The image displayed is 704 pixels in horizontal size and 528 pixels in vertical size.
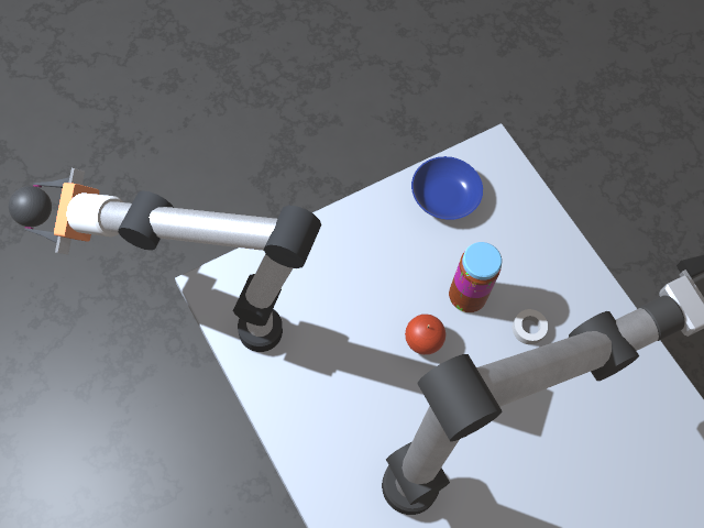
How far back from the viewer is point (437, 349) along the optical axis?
58.99 inches

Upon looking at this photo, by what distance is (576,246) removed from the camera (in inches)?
64.20

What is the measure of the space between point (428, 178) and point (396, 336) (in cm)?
30.2

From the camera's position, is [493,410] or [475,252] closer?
[493,410]

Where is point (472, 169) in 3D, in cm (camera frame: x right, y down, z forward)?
(21.2, -16.6, 164.8)

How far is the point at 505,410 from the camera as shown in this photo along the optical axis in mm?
1499

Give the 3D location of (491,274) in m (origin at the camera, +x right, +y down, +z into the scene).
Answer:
(0.214, 0.016, 1.437)

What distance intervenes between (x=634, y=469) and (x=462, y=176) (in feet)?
1.878

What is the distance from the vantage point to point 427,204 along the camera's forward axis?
1644 millimetres

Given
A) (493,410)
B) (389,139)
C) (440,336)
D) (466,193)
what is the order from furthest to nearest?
(389,139)
(466,193)
(440,336)
(493,410)

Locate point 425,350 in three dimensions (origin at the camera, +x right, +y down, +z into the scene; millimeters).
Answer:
(117, 138, 1492)

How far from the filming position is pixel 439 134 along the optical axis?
267.9 centimetres

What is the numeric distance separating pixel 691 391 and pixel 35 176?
5.912 ft

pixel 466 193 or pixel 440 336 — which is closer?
pixel 440 336

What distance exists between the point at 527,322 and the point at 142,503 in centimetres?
111.3

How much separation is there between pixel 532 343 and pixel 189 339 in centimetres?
109.8

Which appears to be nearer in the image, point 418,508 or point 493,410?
point 493,410

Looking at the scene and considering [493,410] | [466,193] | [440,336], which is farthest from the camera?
[466,193]

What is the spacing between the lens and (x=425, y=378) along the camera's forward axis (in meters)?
1.013

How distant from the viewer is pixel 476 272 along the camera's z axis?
4.713 feet

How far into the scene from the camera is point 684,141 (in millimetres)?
2713

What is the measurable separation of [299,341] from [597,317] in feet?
1.649

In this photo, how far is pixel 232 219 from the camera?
118.7 centimetres
